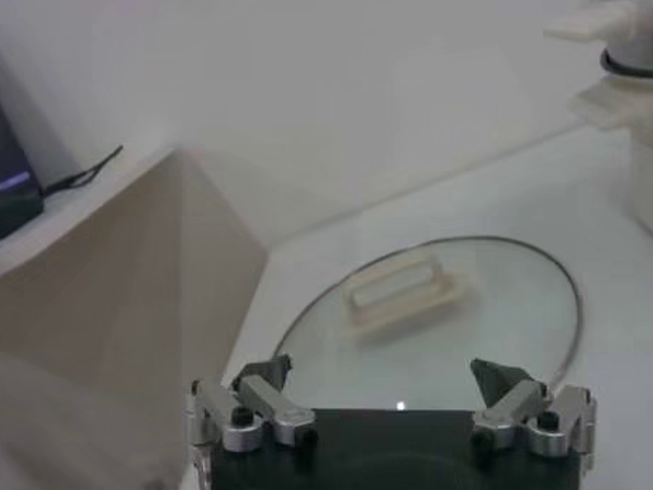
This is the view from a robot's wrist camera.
- pixel (437, 301) z-depth: 37.2 cm
- distance from camera to pixel (102, 403): 87.8 cm
- pixel (475, 100) observed depth: 61.0 cm
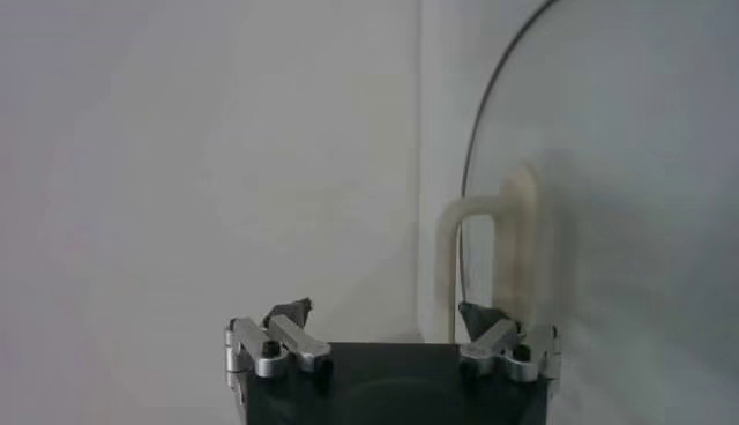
- pixel (133, 217) z-depth: 47.0 cm
- distance from camera to pixel (127, 54): 42.3 cm
- pixel (417, 208) observed depth: 49.6 cm
